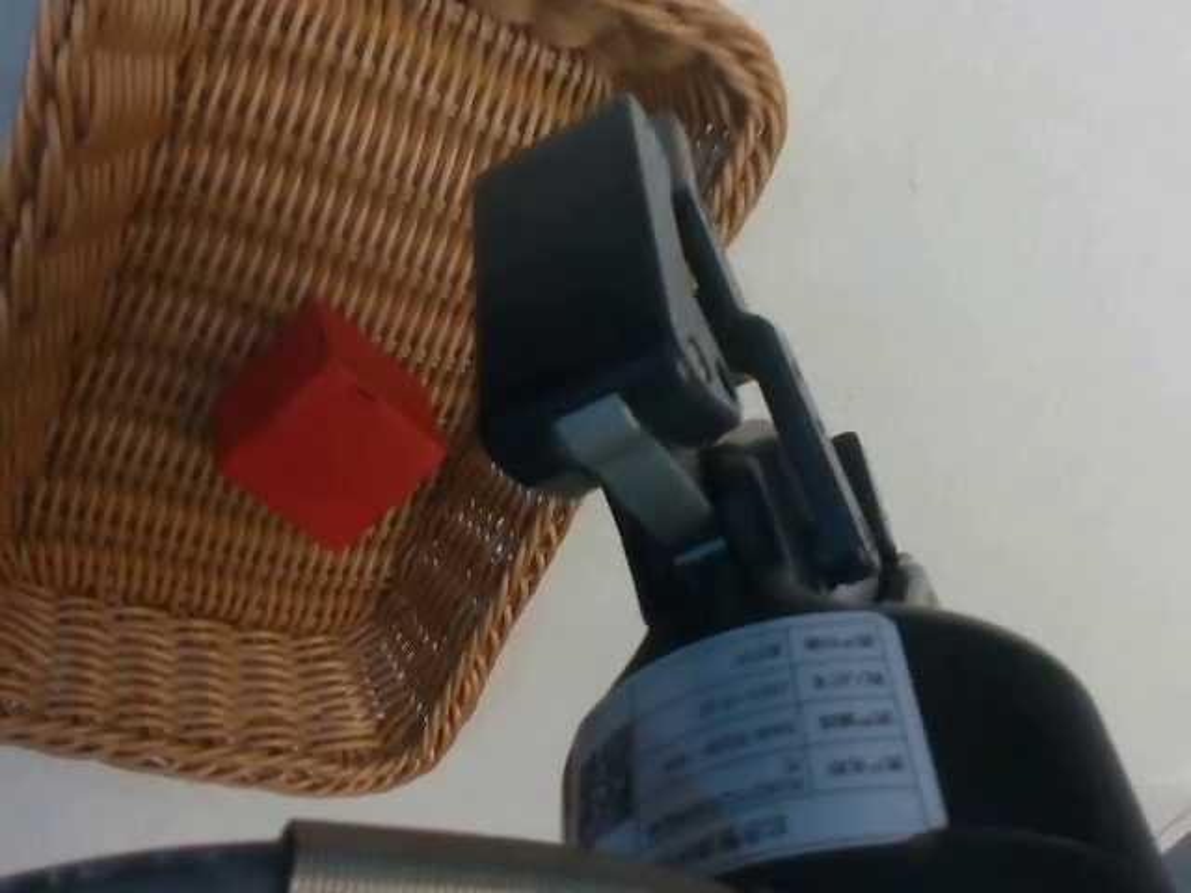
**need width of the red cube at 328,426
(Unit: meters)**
About 0.068 meters

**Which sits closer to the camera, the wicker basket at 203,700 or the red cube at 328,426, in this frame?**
The red cube

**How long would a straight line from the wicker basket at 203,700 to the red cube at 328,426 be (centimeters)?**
About 13.0 centimeters

